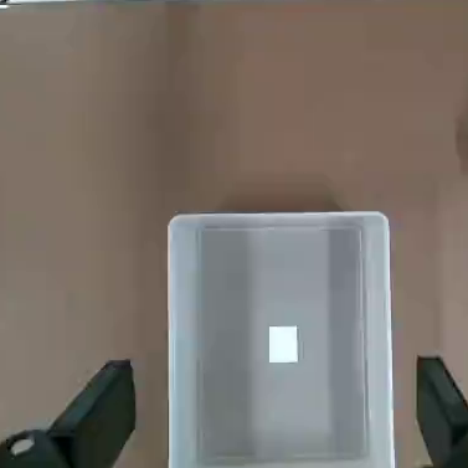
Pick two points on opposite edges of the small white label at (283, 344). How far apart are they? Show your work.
True size: about 4.5 cm
Edge pixels: (283, 327), (283, 363)
Size in pixels = 363 - 327 = 36 px
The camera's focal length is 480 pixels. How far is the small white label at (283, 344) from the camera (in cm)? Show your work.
Distance = focal length * true size / size in pixels = 480 * 4.5 / 36 = 60.0 cm
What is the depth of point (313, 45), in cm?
64.0
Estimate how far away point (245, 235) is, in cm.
61.5
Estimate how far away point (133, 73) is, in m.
0.628
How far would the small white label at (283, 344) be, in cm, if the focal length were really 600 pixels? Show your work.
Distance = focal length * true size / size in pixels = 600 * 4.5 / 36 = 75.0 cm
